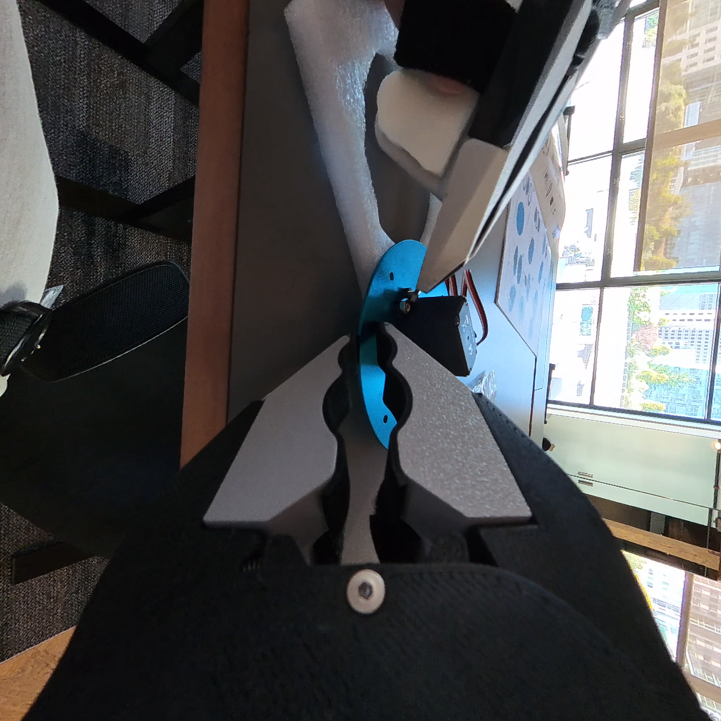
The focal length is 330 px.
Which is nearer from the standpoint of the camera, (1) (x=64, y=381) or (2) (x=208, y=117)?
(2) (x=208, y=117)

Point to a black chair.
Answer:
[86,374]

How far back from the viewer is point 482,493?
68 millimetres

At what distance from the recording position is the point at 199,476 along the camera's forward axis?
74 millimetres

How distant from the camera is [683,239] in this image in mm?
2701

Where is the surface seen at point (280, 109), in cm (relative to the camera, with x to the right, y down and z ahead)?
(-2.9, -9.2, 12.2)

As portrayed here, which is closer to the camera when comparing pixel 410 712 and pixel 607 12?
pixel 410 712

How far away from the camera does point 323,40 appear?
121 mm

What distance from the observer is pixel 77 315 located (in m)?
0.42

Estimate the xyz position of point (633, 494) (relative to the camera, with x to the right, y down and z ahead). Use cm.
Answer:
(336.1, 165.8, 390.6)

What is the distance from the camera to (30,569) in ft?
2.89

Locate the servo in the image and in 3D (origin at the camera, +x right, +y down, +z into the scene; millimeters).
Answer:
[441,331], at (40, -13, 158)

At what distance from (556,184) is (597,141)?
3732mm

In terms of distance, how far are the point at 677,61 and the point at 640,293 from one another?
6.461ft

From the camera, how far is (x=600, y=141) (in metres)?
3.08

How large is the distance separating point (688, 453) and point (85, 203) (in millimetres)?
5260

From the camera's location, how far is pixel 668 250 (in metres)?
2.75

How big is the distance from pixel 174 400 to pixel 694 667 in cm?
437.3

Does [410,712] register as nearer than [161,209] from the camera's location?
Yes
